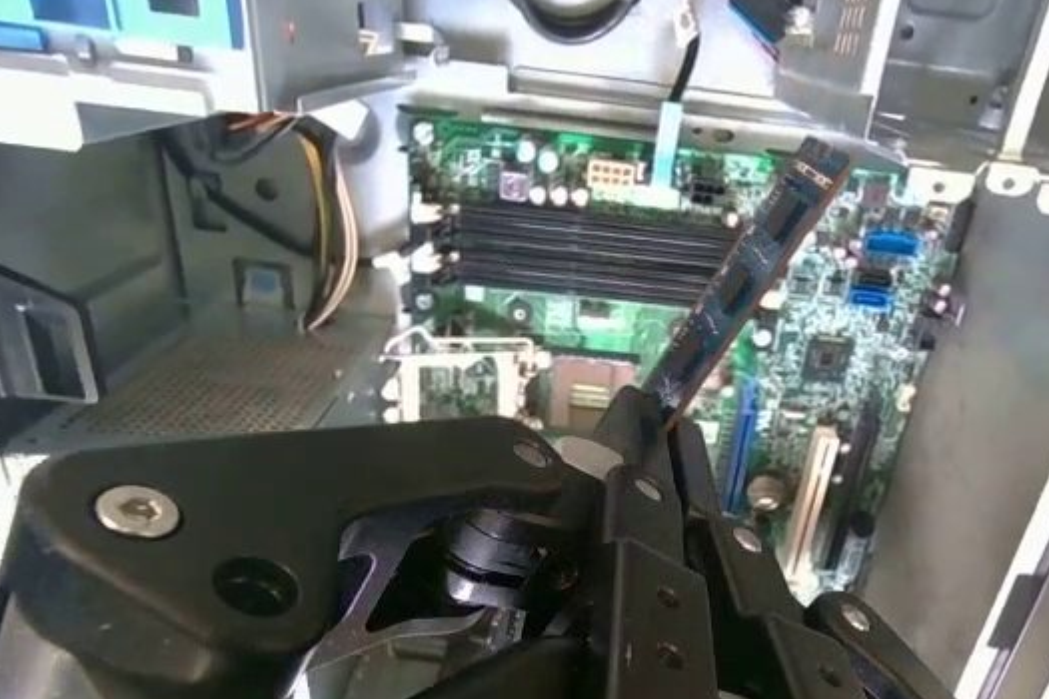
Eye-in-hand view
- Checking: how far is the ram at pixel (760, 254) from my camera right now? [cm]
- 14.5cm
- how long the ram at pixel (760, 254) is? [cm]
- 5.6cm
